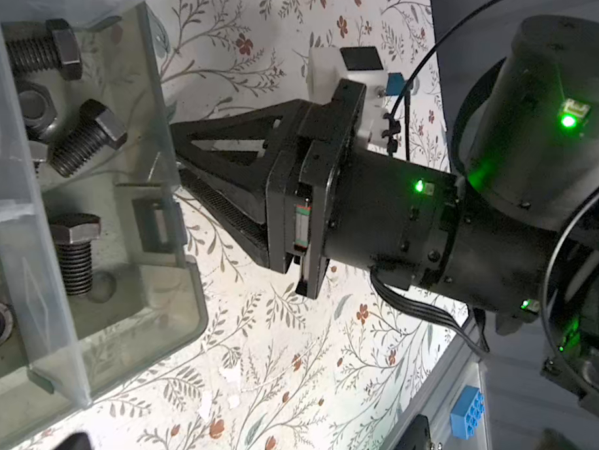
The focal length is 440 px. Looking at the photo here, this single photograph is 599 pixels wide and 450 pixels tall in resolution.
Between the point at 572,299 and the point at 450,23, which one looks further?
the point at 450,23

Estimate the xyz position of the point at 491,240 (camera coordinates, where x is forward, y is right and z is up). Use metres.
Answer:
(0.189, 0.083, -0.006)

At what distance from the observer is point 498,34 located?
1.770 ft

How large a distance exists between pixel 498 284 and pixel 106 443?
0.209 meters

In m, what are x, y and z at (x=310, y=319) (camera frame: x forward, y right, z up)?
(0.364, 0.010, -0.071)

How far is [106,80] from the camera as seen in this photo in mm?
224

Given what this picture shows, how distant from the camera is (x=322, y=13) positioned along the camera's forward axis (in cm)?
36.8

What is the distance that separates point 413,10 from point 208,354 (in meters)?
0.421

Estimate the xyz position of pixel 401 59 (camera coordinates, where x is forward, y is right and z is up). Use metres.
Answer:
(0.476, 0.114, 0.171)

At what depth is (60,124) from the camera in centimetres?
21.0

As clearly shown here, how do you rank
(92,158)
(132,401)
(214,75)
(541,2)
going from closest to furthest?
1. (92,158)
2. (132,401)
3. (214,75)
4. (541,2)

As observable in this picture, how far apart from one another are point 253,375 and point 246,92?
0.609ft

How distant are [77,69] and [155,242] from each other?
8.2 cm

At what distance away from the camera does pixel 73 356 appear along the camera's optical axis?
0.542ft

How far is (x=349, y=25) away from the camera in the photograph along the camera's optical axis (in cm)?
40.0

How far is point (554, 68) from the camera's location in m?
0.145

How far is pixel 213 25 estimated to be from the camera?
282 mm

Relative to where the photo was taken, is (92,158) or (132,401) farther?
(132,401)

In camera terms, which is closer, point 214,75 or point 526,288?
point 526,288

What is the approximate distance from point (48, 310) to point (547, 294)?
0.652 ft

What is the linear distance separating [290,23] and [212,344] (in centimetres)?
22.8

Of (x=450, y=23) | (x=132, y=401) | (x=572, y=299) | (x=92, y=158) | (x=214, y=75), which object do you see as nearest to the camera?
(x=572, y=299)

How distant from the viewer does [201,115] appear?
10.88 inches
